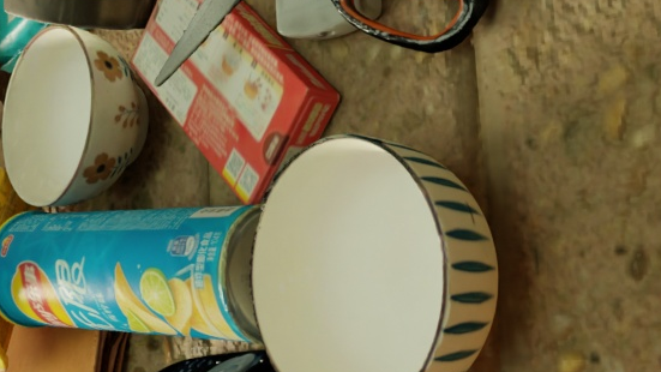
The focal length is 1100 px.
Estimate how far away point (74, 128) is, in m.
0.664
